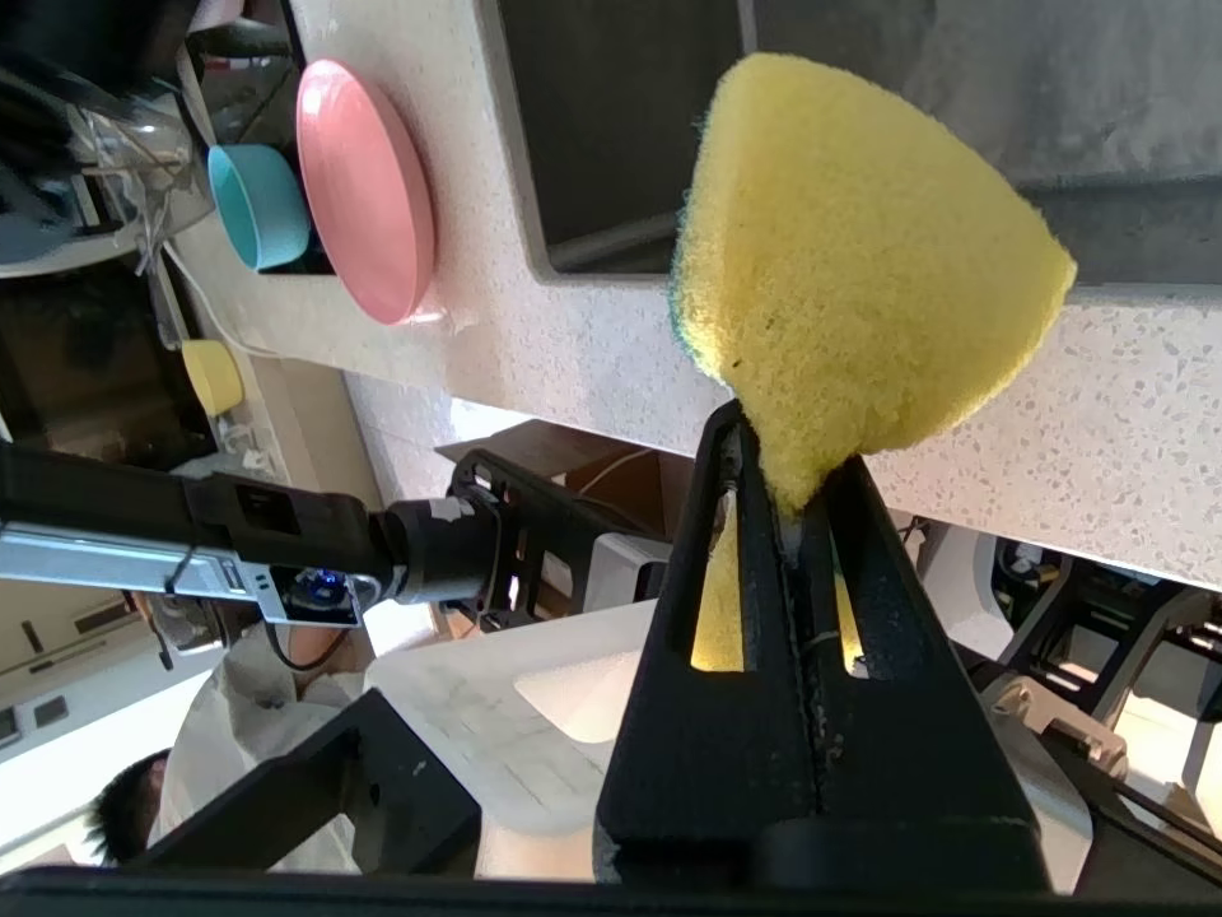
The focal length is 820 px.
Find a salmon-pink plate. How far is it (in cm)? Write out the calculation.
Position in the image: (357, 150)
Endpoints: (340, 64), (395, 323)
Size in pixels = sqrt((395 - 340)^2 + (323 - 64)^2) = 265 px
Physical size: about 20.1 cm
Depth = focal length * physical size / size in pixels = 820 * 20.1 / 265 = 62.2 cm
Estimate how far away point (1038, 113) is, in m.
0.458
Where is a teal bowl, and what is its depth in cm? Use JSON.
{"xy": [255, 186], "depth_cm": 75.2}
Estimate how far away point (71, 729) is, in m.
3.173
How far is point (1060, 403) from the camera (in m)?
0.304
